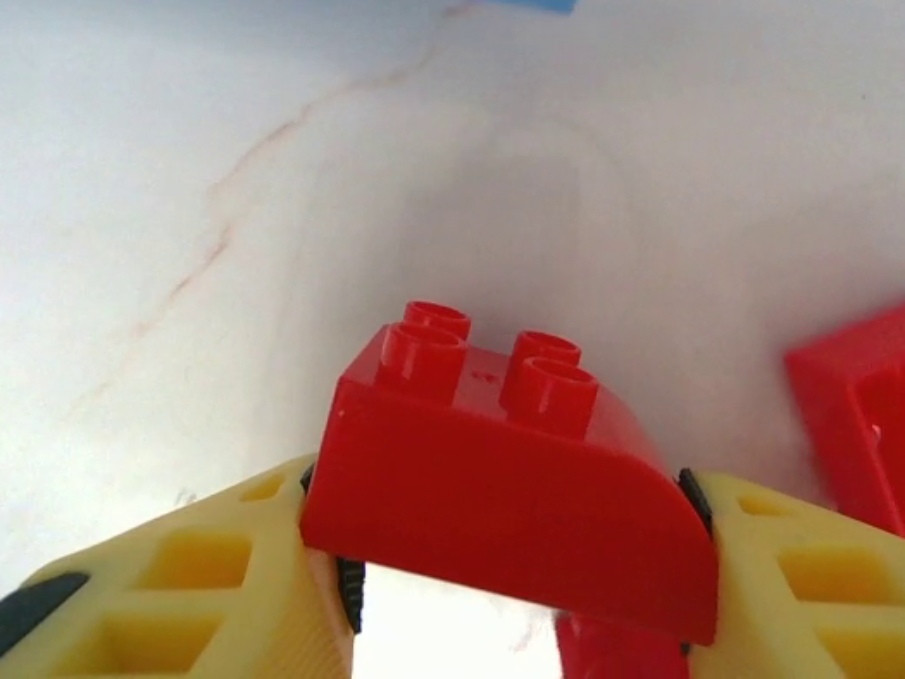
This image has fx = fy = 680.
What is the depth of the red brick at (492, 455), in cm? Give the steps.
True size: about 3.7 cm
Opposite edges: (327, 416), (691, 504)
Apparent size = sqrt((691 - 327)^2 + (504 - 416)^2) = 374 px
Depth = focal length * true size / apparent size = 680 * 3.7 / 374 = 6.7 cm
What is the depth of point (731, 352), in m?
0.112
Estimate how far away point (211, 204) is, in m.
0.108
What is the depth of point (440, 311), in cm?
9.7
